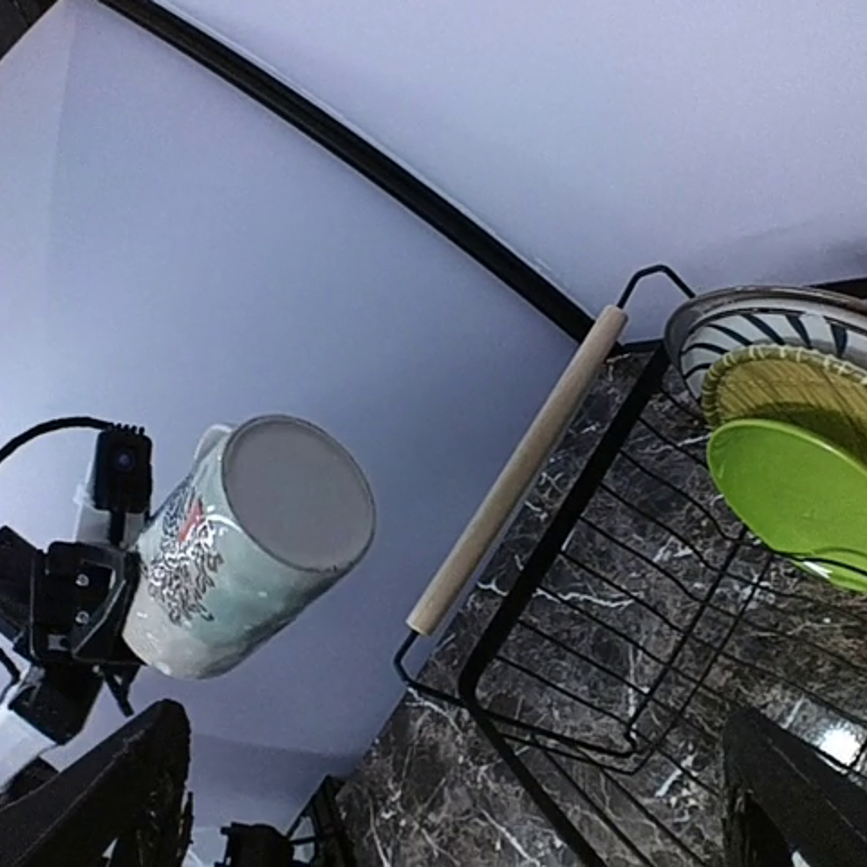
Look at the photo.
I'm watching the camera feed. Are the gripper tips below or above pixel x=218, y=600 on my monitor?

Below.

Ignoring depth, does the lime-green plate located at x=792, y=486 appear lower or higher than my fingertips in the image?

Higher.

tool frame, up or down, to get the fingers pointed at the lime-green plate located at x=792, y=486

Down.

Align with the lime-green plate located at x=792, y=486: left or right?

Right.

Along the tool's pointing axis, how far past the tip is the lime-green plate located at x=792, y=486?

22.5 centimeters.

